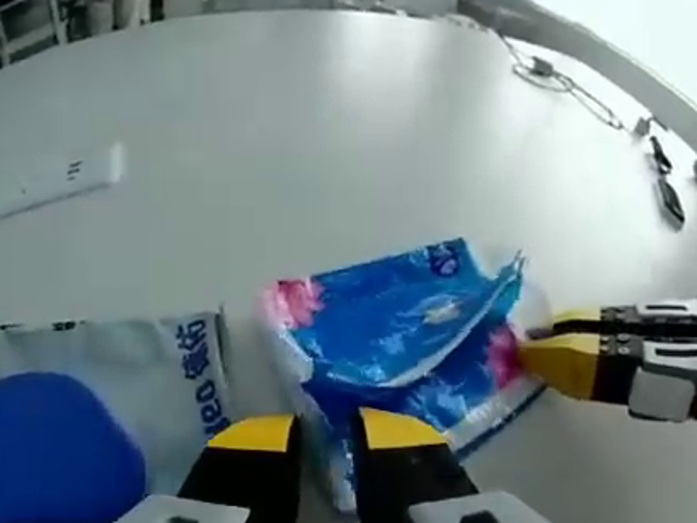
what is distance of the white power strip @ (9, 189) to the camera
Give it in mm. 199 mm
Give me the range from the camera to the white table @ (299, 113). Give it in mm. 314 mm
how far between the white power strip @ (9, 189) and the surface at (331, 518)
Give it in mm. 333 mm
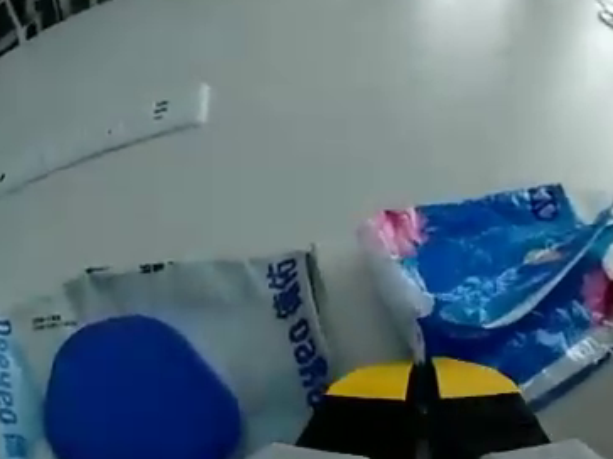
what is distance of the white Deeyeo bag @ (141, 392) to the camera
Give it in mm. 132 mm
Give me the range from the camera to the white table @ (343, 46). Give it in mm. 311 mm
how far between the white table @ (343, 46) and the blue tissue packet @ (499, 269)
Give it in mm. 266 mm
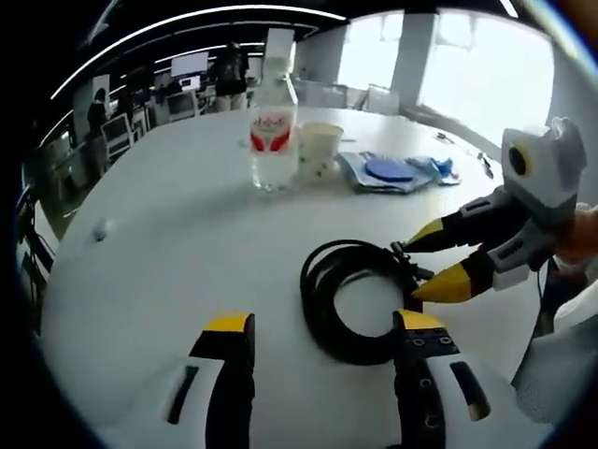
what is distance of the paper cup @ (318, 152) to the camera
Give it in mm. 247 mm
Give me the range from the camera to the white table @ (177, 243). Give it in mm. 177 mm
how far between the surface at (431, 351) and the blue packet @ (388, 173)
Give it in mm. 311 mm
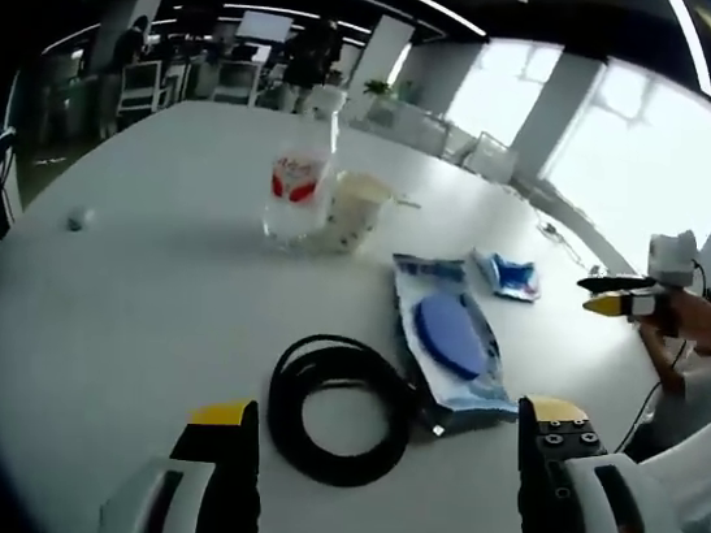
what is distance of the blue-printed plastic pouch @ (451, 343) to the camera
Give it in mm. 253 mm
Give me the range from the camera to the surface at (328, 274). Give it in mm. 293 mm
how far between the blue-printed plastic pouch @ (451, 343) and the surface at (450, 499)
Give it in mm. 151 mm
